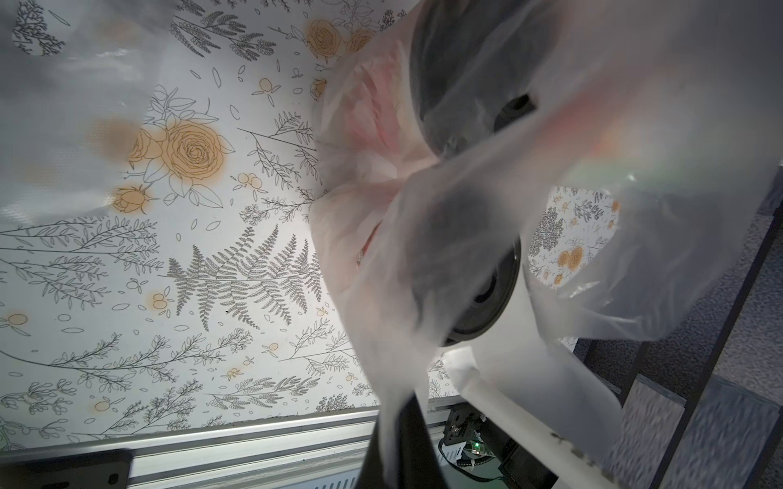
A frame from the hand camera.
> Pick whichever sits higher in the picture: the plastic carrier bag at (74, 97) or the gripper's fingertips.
The plastic carrier bag at (74, 97).
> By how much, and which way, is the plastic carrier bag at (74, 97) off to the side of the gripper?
214 mm to the left.
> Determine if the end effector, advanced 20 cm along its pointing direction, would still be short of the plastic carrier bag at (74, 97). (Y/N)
N.
